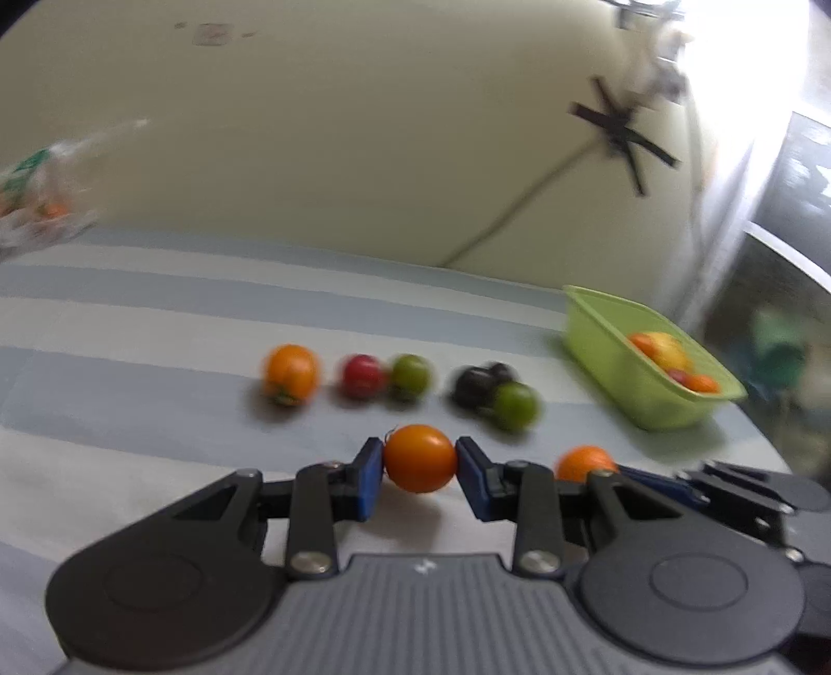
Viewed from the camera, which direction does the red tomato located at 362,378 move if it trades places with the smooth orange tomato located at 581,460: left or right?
right

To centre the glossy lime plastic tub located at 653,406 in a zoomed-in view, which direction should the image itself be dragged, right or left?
left

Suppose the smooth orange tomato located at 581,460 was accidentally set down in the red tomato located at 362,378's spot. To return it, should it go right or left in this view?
right

